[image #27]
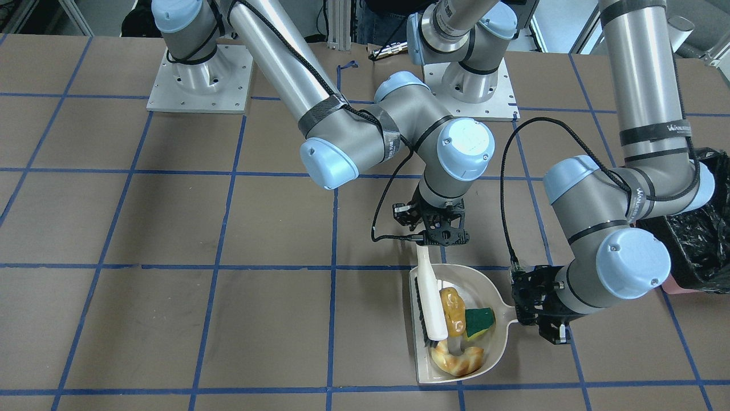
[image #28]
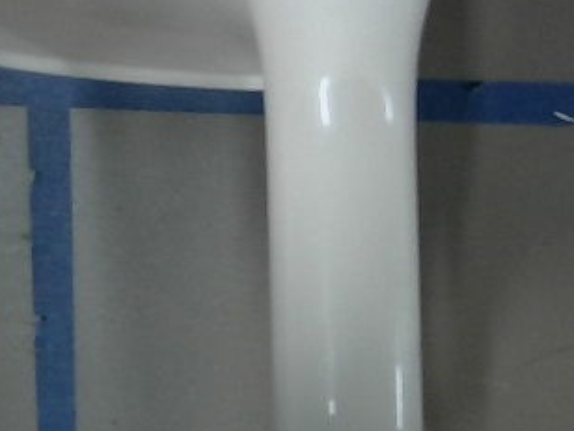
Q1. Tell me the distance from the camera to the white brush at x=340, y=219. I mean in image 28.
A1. 0.128 meters.

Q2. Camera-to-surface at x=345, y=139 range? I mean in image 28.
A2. 0.127 meters.

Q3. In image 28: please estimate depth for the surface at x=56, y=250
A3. 0.211 meters.

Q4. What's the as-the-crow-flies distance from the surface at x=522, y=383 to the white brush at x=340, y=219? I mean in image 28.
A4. 0.118 meters.

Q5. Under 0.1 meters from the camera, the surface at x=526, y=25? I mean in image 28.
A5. No.

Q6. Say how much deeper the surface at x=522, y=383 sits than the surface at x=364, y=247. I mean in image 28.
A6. 0.096 meters.

